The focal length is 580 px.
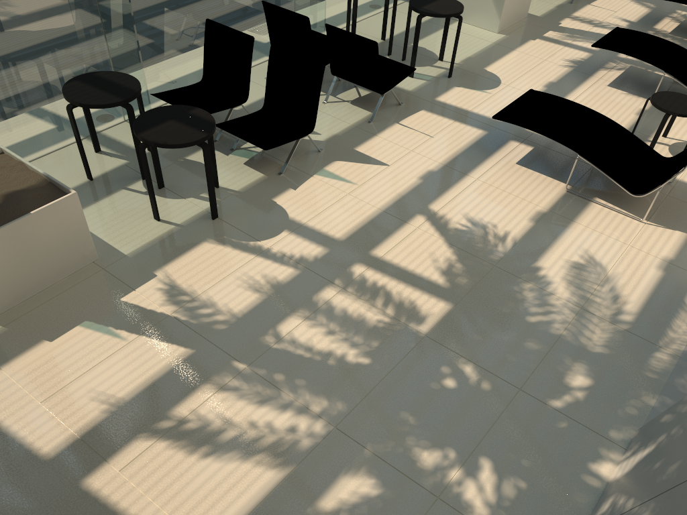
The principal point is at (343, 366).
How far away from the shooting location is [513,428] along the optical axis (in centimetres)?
403

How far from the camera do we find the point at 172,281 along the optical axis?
480 centimetres

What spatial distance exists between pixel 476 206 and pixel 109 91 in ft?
11.7

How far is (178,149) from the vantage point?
20.1 ft

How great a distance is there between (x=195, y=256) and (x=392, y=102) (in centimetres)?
360

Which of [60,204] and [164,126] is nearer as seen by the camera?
[60,204]

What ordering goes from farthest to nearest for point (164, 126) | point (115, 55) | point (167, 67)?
point (167, 67) → point (115, 55) → point (164, 126)

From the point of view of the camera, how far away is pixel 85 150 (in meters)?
6.02

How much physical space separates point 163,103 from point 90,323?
3540mm

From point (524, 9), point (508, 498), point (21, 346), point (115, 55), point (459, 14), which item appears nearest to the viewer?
point (508, 498)

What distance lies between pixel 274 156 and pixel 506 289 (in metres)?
2.87

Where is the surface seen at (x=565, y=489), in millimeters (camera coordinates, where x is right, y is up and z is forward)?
(1417, -790, 3737)

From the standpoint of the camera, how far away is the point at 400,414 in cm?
405

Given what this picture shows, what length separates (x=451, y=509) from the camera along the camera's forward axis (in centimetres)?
360

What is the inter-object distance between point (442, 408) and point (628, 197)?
3588mm

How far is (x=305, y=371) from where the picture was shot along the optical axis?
426 centimetres

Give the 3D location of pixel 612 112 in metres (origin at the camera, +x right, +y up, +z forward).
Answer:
(3.34, 3.15, 7.27)

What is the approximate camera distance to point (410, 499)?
11.9ft

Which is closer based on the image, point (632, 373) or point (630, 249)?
point (632, 373)

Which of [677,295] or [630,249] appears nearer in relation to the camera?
[677,295]

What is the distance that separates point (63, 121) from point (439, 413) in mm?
4822

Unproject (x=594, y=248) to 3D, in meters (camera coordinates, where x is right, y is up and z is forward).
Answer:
(2.33, 1.09, 5.42)

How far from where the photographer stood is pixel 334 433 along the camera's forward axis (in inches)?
154
